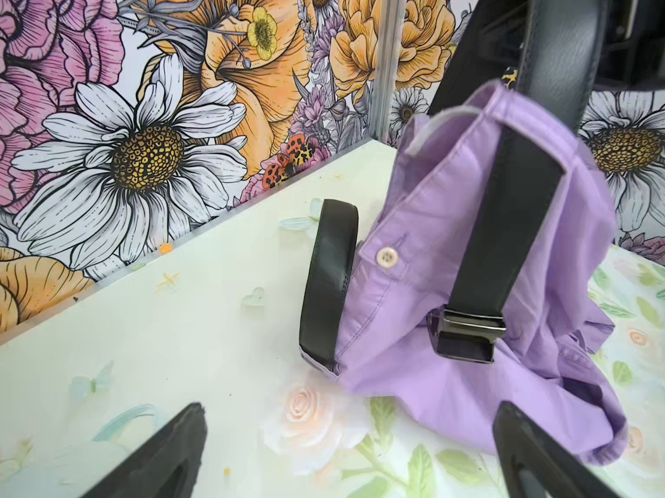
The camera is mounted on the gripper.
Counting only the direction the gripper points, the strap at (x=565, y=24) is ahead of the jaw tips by 8.3 centimeters.
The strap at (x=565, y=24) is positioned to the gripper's right.
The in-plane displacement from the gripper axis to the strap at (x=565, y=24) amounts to 8.6 centimeters to the right and 11.2 centimeters up.
